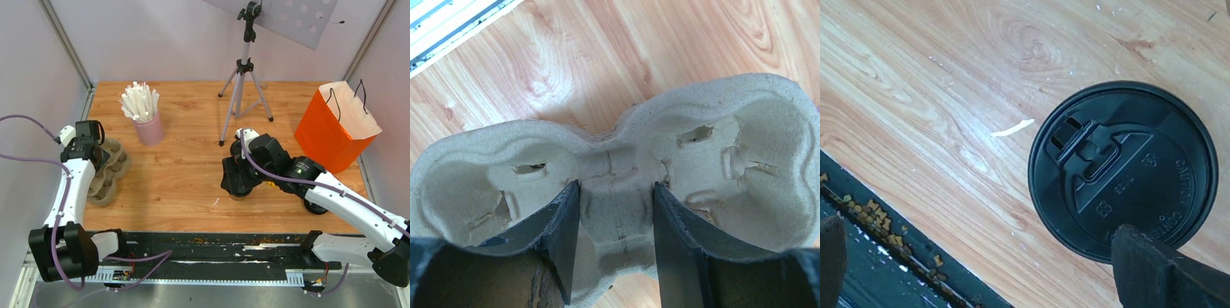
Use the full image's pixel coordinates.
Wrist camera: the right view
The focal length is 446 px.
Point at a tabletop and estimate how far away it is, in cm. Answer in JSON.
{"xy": [903, 43], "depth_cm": 34.0}
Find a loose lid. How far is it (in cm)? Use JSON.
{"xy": [1122, 172], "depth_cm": 20.5}
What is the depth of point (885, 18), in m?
0.342
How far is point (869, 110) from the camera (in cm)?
35.7
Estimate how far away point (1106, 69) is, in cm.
29.7
